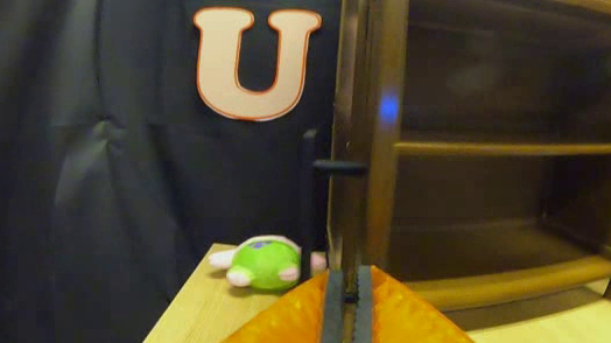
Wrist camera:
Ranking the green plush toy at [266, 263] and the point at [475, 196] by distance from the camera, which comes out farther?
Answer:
point at [475, 196]
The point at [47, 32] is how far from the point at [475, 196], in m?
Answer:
1.101
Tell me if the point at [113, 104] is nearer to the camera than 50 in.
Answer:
Yep.
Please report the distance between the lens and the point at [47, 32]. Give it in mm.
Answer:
638
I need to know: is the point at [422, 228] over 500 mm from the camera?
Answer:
Yep.
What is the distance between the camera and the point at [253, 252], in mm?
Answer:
718
